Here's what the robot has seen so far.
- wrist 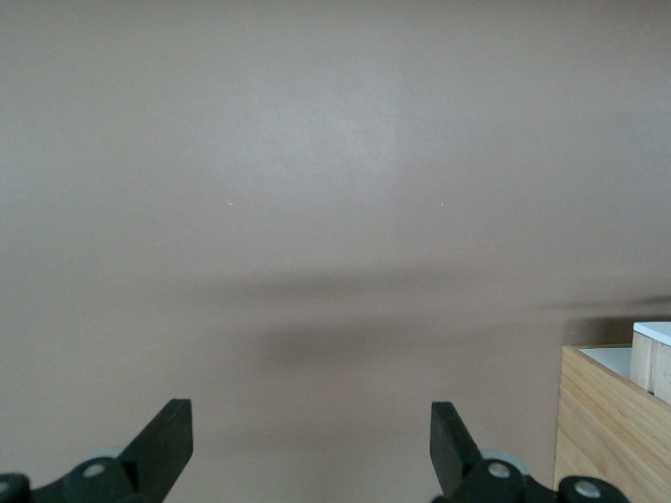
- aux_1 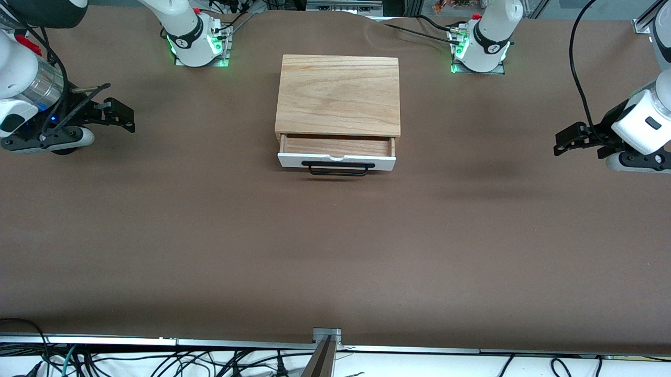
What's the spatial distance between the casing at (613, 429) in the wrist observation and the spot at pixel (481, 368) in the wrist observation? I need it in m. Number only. 0.164
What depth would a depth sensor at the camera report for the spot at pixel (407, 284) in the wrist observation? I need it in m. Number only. 0.551
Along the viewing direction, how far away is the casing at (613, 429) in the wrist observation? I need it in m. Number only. 0.473
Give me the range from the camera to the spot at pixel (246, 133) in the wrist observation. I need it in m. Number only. 0.512
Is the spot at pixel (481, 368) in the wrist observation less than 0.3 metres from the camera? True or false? False.
